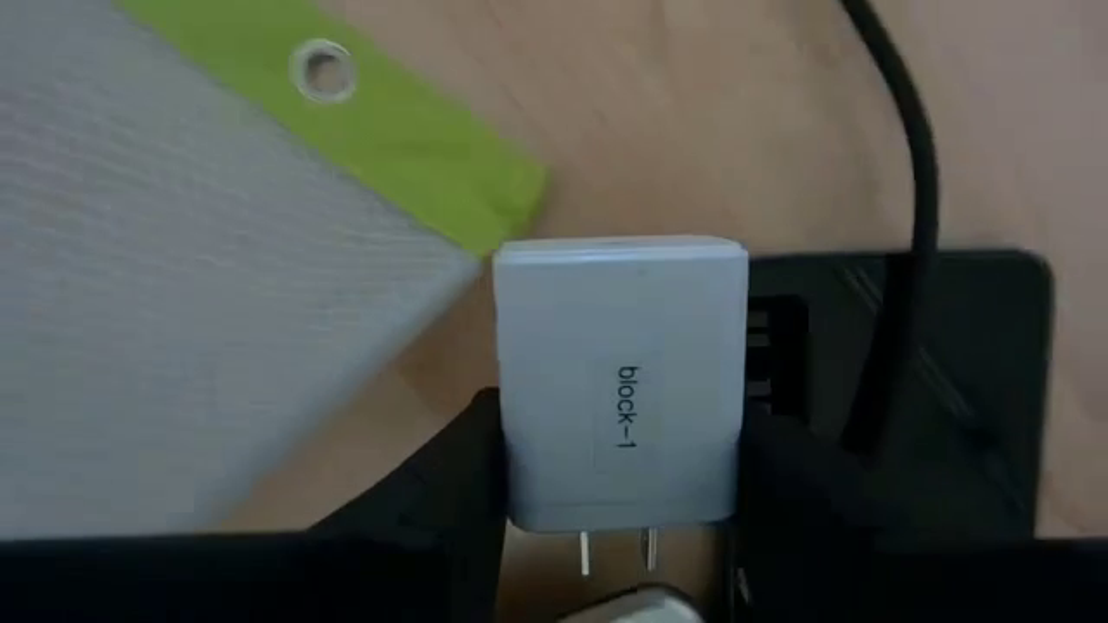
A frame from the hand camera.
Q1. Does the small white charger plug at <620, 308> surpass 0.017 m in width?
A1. yes

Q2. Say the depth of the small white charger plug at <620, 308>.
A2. 0.080 m

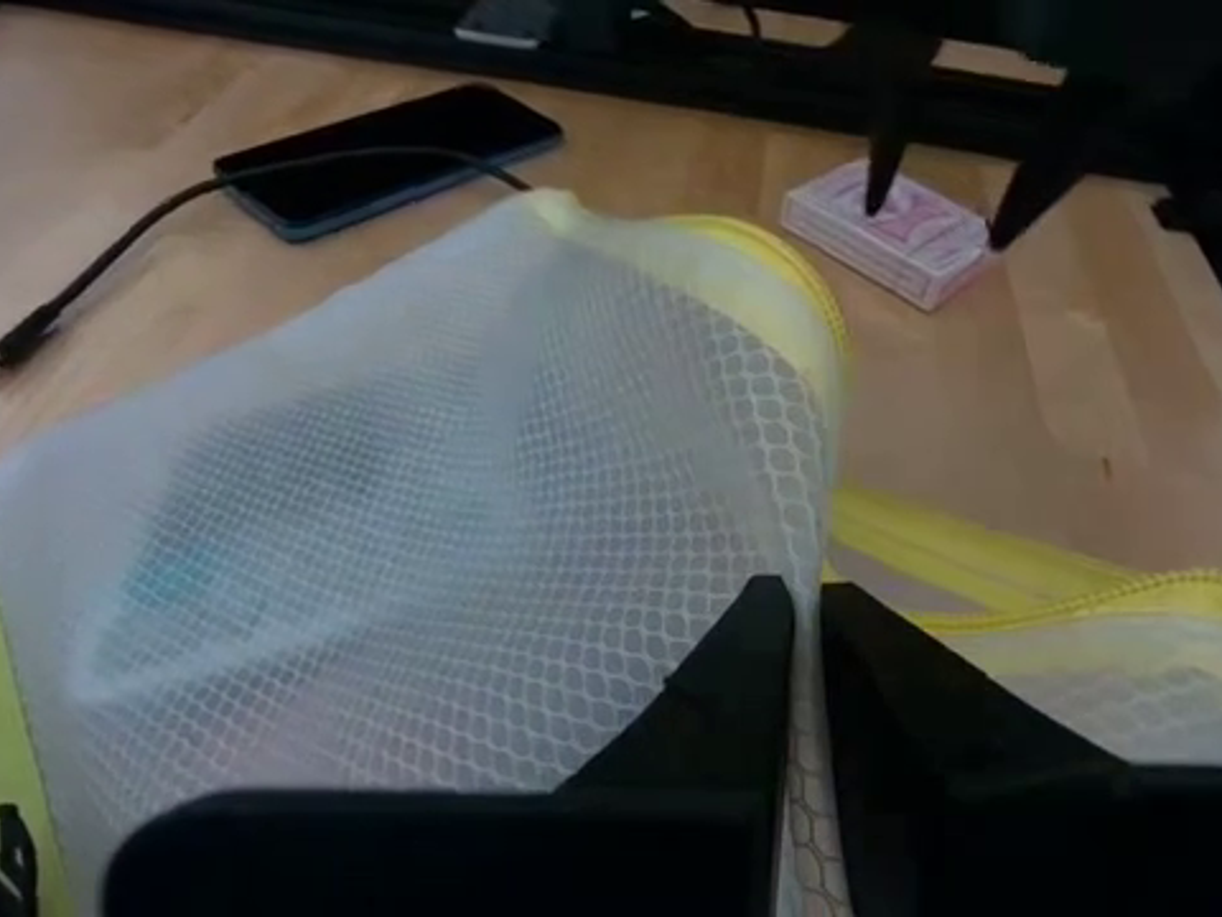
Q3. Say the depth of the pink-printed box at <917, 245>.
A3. 0.391 m

